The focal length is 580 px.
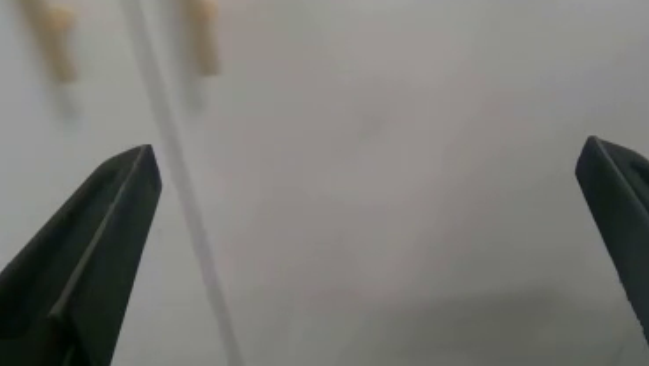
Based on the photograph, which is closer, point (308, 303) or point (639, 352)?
point (308, 303)

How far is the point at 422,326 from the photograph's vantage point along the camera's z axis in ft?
1.718

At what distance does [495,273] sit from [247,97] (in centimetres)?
26.5

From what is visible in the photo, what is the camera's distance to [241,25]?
29.4 centimetres

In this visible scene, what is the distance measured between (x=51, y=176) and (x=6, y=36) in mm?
101

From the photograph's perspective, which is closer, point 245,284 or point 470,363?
point 245,284

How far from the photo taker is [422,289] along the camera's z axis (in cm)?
47.8

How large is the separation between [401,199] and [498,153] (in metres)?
0.072

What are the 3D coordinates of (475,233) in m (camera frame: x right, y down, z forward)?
(0.113, 0.038, 0.428)

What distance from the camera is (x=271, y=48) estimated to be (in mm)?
305

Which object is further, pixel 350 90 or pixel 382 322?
pixel 382 322

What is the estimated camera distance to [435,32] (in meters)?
0.305

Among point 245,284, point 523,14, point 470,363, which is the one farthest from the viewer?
point 470,363

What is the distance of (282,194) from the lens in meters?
0.385

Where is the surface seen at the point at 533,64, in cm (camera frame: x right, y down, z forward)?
(11.8, -6.7, 32.3)

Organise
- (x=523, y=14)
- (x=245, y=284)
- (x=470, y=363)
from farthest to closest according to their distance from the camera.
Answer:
(x=470, y=363), (x=245, y=284), (x=523, y=14)

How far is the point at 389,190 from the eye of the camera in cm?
38.9

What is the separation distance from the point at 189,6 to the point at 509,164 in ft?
0.739

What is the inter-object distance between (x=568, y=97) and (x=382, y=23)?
0.129 m

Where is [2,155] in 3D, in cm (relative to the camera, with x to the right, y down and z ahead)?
(-19.7, -1.7, 34.6)

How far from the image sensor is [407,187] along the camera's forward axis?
38.9 cm

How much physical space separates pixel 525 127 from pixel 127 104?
0.240 metres

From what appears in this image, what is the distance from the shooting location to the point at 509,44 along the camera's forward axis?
0.313 m
